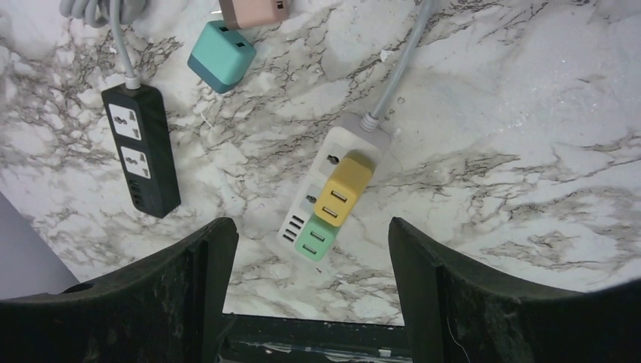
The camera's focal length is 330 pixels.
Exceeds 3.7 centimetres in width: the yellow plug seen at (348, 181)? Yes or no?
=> no
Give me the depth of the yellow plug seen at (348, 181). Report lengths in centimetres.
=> 23.2 centimetres
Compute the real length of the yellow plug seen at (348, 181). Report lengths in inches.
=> 2.2 inches
